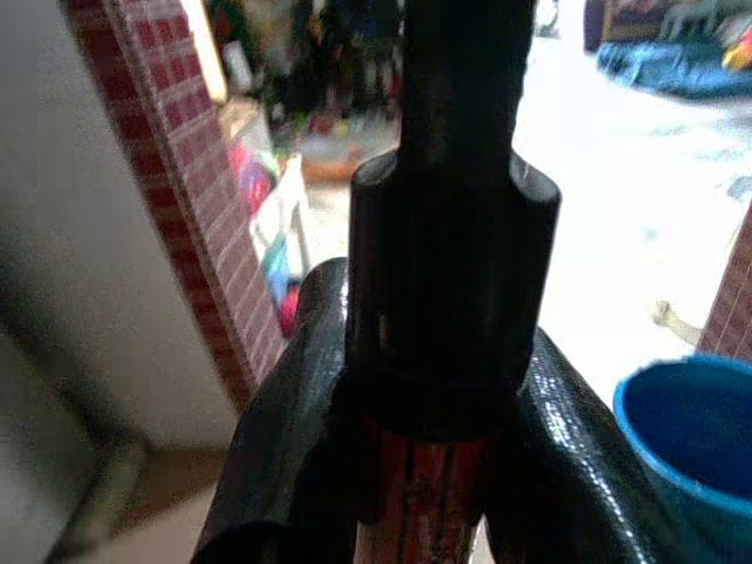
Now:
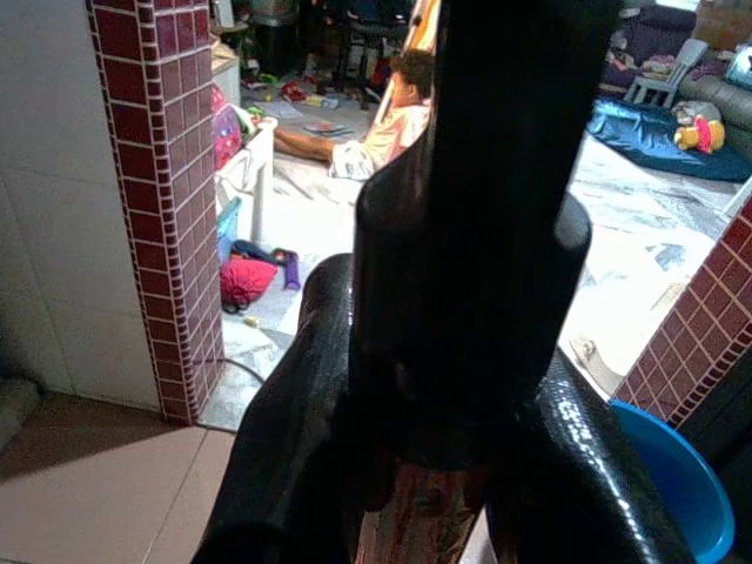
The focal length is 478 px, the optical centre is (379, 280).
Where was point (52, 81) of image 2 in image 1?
[91, 180]
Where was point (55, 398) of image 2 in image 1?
[160, 453]
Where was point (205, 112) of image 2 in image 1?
[224, 170]
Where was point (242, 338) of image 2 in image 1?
hidden
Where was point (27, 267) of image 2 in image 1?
[110, 341]
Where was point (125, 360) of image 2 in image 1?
[207, 406]
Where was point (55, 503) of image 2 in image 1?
[175, 544]
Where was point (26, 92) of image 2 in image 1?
[75, 194]
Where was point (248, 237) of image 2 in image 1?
[300, 273]
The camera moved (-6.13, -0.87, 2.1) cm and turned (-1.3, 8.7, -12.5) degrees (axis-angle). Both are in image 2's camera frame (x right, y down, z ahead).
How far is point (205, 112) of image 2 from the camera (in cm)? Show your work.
Same point in image 1: (224, 170)
Lens distortion: small
With the camera's turn undone = (224, 170) rotated by (1.3, -8.7, 12.5) degrees = (170, 110)
Parallax in x = 170 − 205 = -35 px
Pixels from centre = 170 − 379 = -209 px
Depth = (focal length × move right − pixels from centre × move ahead) / parallax = (478 × (-6.13) − (-209) × 2.1) / (-35) = (-2930.14 − (-438.9)) / (-35) = -2491.24 / (-35) = 71.2 cm
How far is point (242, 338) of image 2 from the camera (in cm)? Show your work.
Same point in image 1: hidden, so can't triangulate
Depth ≈ 114.4 cm
